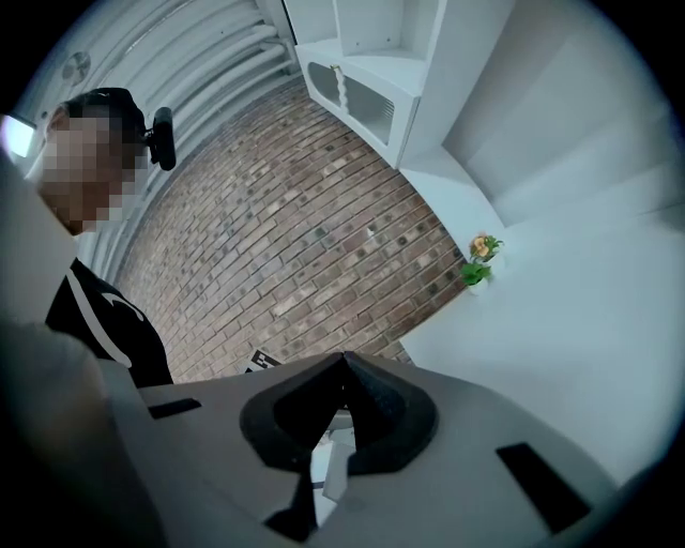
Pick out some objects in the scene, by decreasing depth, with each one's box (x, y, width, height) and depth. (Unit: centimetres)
1. potted flower plant: [470, 232, 35, 44]; 39.5 cm
2. potted flower plant: [460, 262, 30, 33]; 39.0 cm

